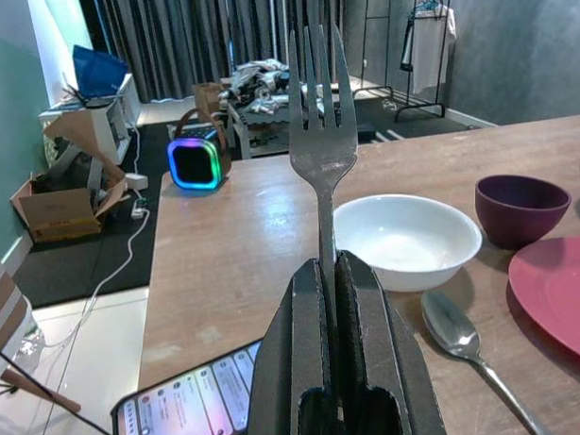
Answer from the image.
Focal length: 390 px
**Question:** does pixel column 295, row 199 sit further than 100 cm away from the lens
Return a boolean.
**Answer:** false

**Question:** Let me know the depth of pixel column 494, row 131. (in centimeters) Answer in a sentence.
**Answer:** I'd estimate 82.7 cm.

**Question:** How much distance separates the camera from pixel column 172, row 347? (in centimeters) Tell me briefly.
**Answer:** 33.4 cm from the camera.

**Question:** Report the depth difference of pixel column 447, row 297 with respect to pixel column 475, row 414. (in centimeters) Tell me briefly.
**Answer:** 8.3 cm more distance.

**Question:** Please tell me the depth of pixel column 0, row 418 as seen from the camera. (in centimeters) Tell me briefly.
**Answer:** 103.9 cm.

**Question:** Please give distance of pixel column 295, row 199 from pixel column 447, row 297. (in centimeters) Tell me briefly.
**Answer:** Roughly 28.9 cm in a straight line.

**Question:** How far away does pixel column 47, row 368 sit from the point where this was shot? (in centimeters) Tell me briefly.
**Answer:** 116.5 cm or so.

